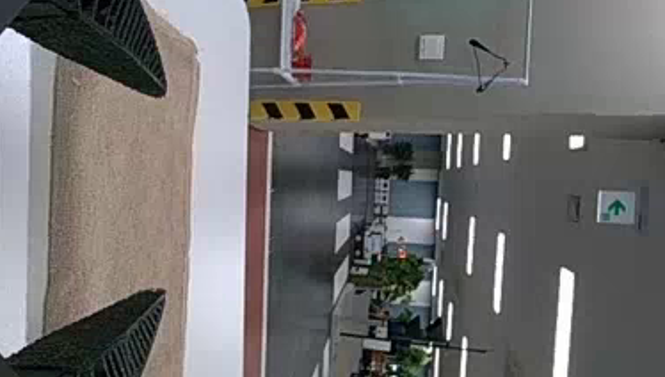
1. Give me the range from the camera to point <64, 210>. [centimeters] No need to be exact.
approx. 24 centimeters
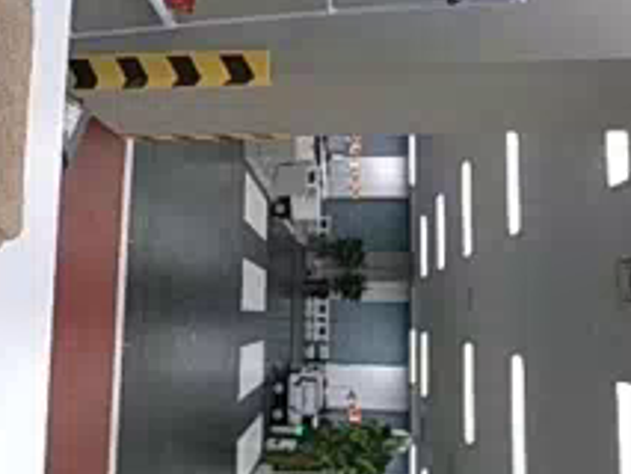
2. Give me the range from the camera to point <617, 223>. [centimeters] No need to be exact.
approx. 408 centimeters
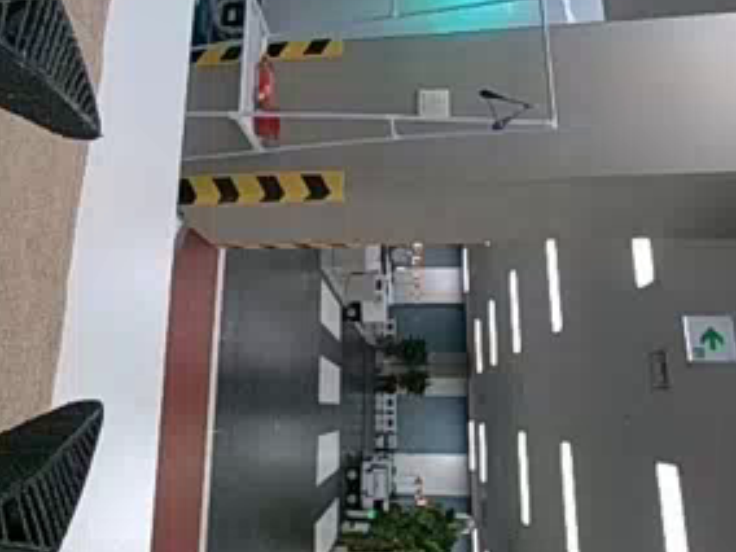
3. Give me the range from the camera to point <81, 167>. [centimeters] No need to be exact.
approx. 39 centimeters
